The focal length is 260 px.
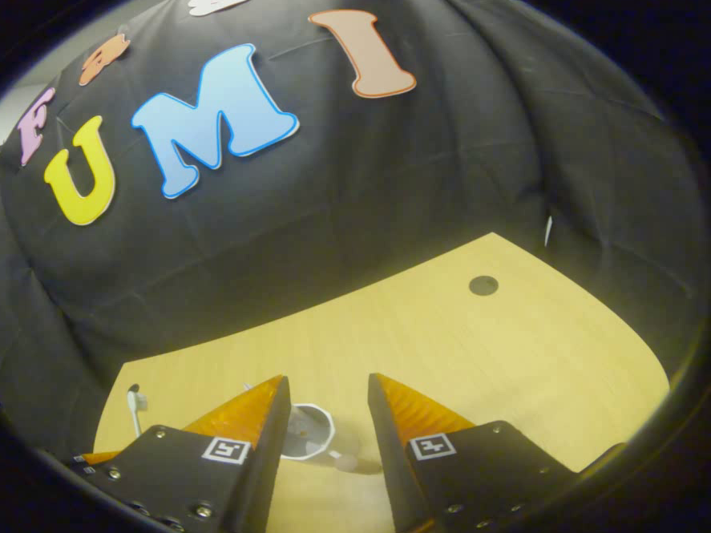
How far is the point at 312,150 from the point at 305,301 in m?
0.39

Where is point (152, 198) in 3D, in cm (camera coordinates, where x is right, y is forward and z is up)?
(-44.2, 41.9, 17.5)

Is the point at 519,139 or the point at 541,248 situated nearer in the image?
the point at 519,139

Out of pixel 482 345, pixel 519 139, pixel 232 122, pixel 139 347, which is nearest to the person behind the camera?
pixel 482 345

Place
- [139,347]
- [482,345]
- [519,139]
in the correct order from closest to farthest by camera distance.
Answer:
[482,345] → [519,139] → [139,347]

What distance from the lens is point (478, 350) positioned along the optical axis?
32.3 centimetres

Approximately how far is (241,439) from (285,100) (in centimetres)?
55.1

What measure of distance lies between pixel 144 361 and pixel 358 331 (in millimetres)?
586

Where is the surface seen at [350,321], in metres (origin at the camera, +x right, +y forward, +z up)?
(-0.008, 0.462, -0.115)

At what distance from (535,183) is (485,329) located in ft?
1.71

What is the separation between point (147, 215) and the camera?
0.43 meters

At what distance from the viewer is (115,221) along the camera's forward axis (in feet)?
1.34

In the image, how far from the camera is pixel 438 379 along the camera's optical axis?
12.01 inches

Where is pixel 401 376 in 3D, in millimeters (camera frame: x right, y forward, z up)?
(69, 329, -174)

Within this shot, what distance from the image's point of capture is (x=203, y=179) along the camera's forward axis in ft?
1.42

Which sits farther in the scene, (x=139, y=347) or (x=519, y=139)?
(x=139, y=347)

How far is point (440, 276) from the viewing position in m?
0.50

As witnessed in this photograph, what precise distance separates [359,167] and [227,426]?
1.698ft

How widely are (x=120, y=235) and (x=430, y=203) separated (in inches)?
29.86

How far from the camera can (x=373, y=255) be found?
1.926 ft

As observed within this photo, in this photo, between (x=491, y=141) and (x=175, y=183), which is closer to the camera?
(x=175, y=183)

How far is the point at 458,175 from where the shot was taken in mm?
547

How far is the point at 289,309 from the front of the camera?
60.6 centimetres
